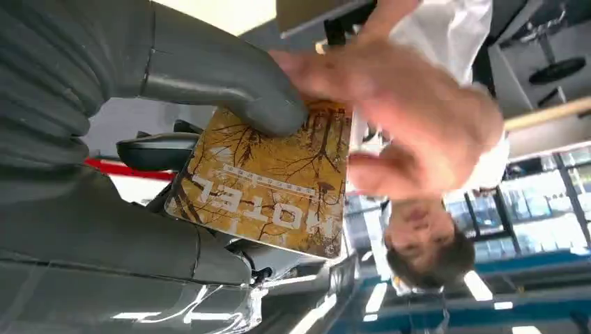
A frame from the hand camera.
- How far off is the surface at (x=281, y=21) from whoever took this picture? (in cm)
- 26.2 cm.
